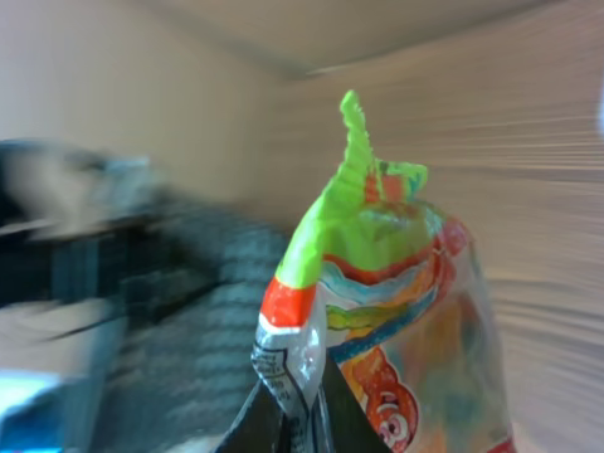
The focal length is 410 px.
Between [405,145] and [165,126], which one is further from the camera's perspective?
[165,126]

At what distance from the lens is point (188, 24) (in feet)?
2.508

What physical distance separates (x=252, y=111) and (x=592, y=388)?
2.735ft

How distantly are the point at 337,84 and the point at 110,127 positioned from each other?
1.490 ft

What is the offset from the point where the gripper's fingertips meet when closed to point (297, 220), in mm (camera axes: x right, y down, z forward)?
(-7, -44, 578)

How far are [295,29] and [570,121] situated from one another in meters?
0.423

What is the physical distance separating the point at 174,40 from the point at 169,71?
0.058 m

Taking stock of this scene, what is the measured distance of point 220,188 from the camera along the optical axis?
96.9 cm

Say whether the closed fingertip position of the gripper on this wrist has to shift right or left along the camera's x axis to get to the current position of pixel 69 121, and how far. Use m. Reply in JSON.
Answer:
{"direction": "left", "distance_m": 0.430}

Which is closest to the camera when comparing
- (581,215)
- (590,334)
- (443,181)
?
(590,334)

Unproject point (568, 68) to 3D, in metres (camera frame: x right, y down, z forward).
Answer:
(0.226, -0.134, 0.343)

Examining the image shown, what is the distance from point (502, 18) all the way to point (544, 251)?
0.247m

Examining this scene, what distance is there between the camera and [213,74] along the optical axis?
87.0 centimetres

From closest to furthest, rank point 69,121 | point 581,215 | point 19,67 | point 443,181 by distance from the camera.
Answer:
point 581,215 → point 443,181 → point 19,67 → point 69,121

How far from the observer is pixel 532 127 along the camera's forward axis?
0.358 metres

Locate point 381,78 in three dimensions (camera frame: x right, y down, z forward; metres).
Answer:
(0.111, -0.205, 0.564)

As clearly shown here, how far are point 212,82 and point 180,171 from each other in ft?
0.675

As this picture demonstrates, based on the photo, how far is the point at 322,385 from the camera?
0.074 metres

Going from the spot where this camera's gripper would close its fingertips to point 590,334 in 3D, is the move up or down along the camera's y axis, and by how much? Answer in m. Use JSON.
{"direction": "down", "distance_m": 0.042}

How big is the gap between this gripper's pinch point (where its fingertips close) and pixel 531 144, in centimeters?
34.7

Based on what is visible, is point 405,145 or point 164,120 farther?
point 164,120

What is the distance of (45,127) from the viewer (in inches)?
28.82

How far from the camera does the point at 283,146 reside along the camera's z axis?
2.556ft

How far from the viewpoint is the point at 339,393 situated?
7.2cm

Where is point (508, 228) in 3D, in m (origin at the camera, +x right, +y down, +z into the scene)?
(0.182, 0.002, 0.357)

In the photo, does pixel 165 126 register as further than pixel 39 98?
Yes

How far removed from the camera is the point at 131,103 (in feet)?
2.631
